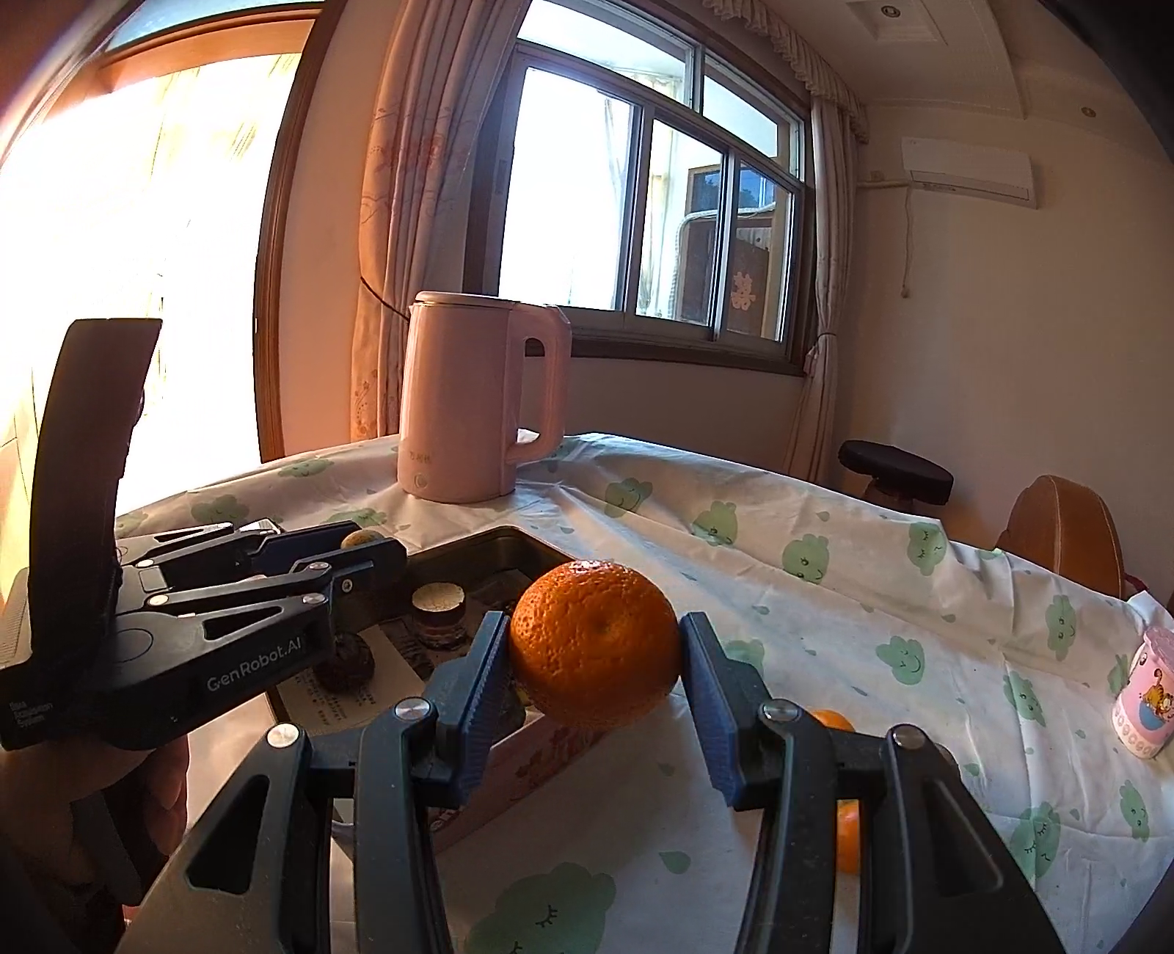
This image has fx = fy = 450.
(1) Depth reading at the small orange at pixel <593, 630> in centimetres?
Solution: Depth: 10.3 cm.
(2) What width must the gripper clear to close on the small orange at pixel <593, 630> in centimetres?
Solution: Probably around 4.1 cm.
